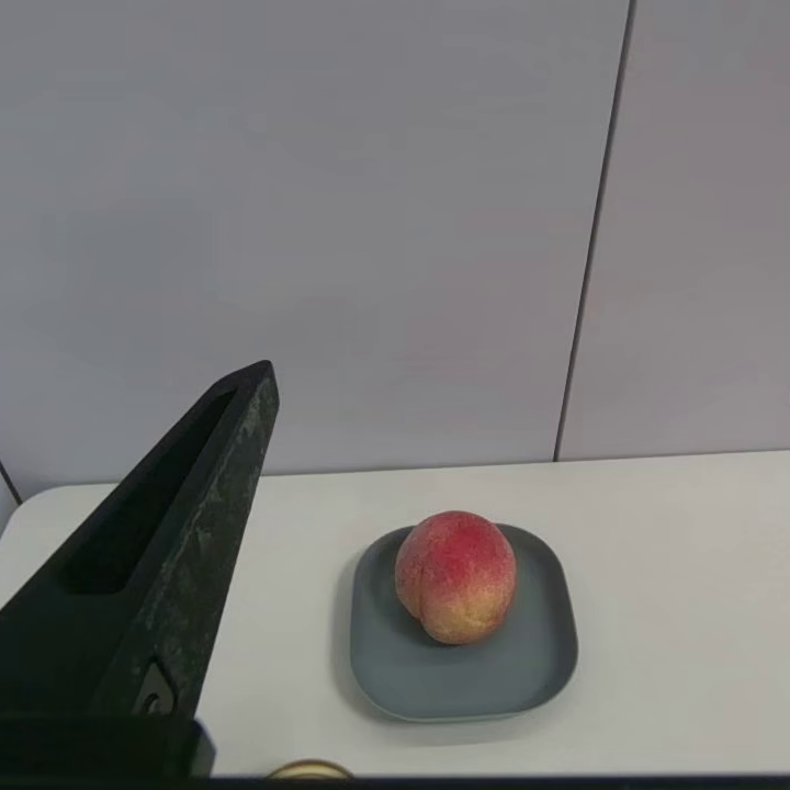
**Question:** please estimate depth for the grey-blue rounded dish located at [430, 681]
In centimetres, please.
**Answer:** I'd estimate 40.9cm.

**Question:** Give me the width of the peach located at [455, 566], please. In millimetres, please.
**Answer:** My estimate is 70mm.

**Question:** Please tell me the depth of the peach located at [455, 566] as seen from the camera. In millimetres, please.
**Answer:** Around 399mm.

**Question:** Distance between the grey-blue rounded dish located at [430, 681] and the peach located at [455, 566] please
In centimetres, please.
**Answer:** Roughly 7.2cm in a straight line.

